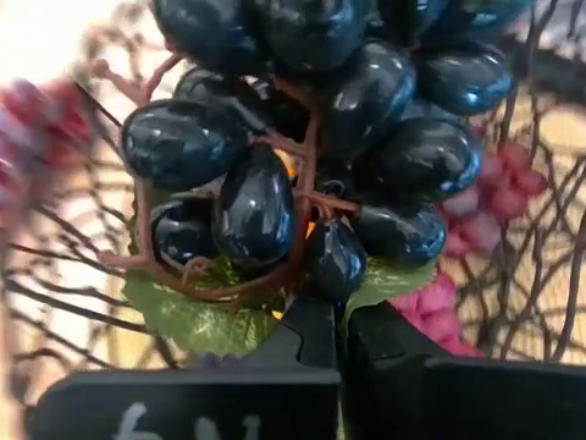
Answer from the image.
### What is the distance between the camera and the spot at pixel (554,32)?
Approximately 25.8 centimeters.

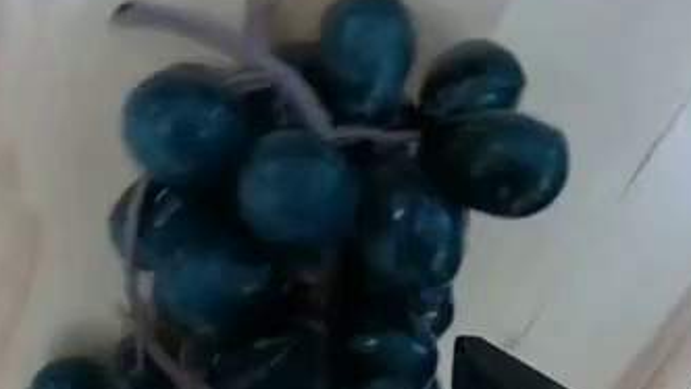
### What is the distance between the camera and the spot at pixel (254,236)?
Approximately 10.4 centimeters.

